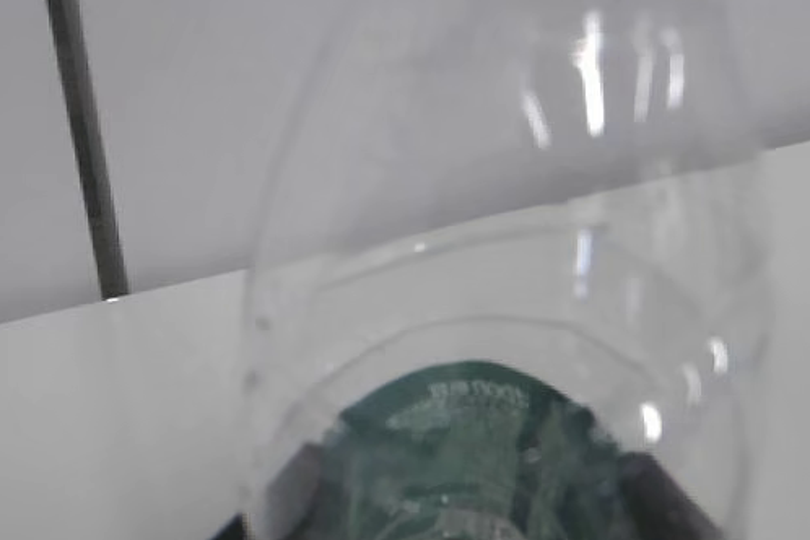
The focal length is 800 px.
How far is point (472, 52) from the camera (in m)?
0.320
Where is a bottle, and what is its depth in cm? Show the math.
Location: (505, 34)
Endpoints: (248, 304), (766, 304)
Span in pixels = 766 − 248 = 518 px
True span ≈ 19.3 cm
Depth = focal length × true span / span in pixels = 800 × 19.3 / 518 = 29.8 cm
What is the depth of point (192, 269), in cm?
30.5
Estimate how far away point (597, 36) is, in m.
0.351
